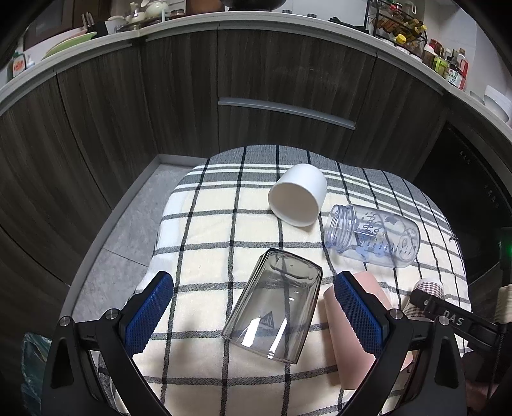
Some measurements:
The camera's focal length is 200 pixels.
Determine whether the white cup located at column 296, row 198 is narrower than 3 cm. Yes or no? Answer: No.
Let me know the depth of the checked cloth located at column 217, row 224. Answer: 25.8 cm.
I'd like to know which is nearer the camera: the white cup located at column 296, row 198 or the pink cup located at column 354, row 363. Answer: The pink cup.
